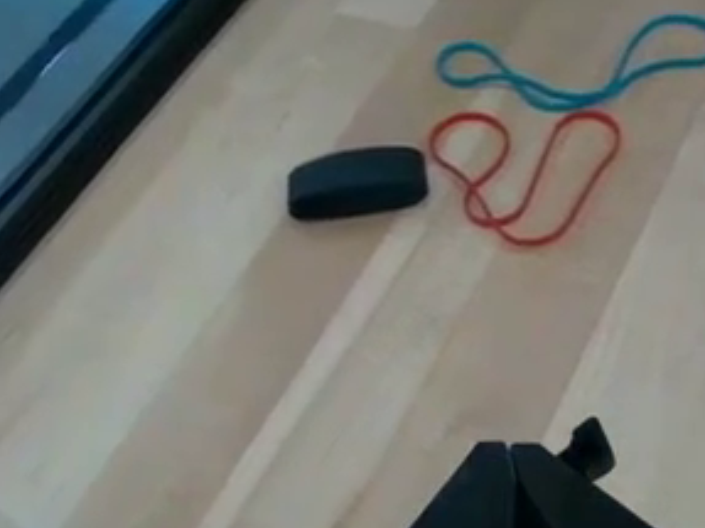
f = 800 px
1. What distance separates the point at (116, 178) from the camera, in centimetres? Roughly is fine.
38 centimetres
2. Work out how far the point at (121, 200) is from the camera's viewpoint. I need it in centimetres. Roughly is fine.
37 centimetres
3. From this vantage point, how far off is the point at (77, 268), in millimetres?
353 millimetres
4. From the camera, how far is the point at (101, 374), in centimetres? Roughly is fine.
32 centimetres
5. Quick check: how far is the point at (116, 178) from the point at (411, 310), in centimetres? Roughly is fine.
16 centimetres
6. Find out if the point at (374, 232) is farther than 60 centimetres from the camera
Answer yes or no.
No
